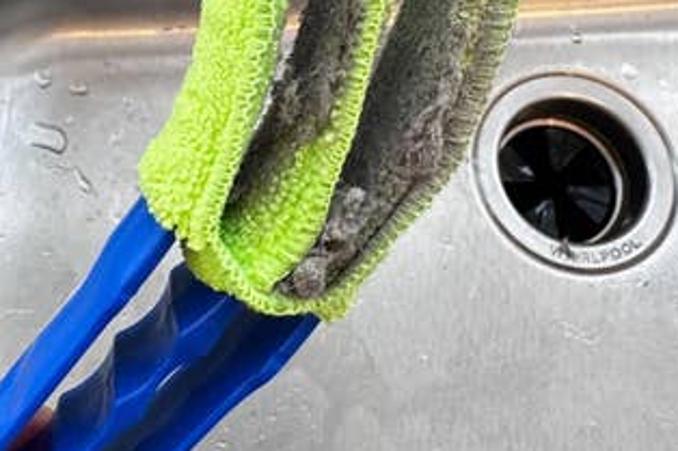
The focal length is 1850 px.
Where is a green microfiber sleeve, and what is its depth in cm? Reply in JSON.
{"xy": [342, 70], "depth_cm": 50.7}
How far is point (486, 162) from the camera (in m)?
0.88
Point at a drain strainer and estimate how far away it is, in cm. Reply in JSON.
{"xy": [575, 173], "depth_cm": 89.6}
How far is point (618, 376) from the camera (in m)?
0.83
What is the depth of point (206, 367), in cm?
58.6
